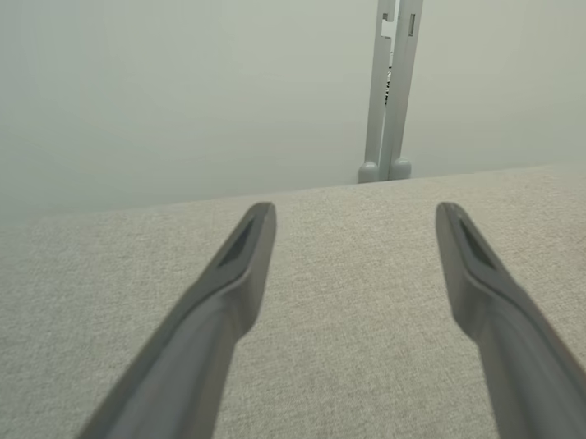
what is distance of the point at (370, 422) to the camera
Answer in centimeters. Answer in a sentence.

The distance between the lens and the point at (370, 422) is 19.1 cm.

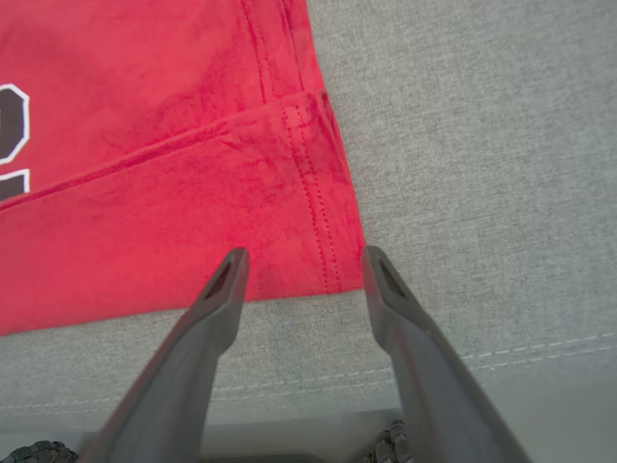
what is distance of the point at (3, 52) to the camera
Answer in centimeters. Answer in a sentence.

The distance between the lens and the point at (3, 52) is 15.3 cm.

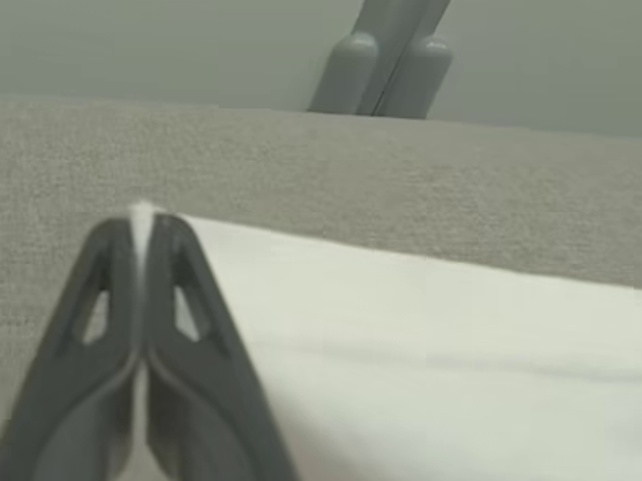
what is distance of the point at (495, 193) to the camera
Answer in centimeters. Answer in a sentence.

The distance between the lens and the point at (495, 193) is 34.4 cm.

